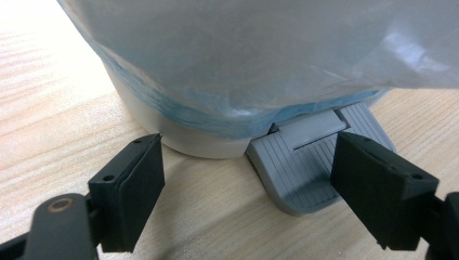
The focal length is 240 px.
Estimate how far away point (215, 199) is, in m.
0.108
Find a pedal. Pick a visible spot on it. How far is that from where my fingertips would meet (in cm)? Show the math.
Where the fingertips would meet: pixel (249, 145), depth ≈ 11.4 cm
Pedal: pixel (303, 173), depth ≈ 10.7 cm
Ahead = object depth - fingertip depth = 10.7 - 11.4 = -0.7 cm
Right of the fingertips ≈ 2.4 cm
Down from the fingertips ≈ 1.2 cm
Total distance = √(ahead² + right² + down²) = √((-0.7)² + 2.4² + 1.2²) = 2.8 cm
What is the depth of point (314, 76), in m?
0.052
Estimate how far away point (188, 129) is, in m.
0.091
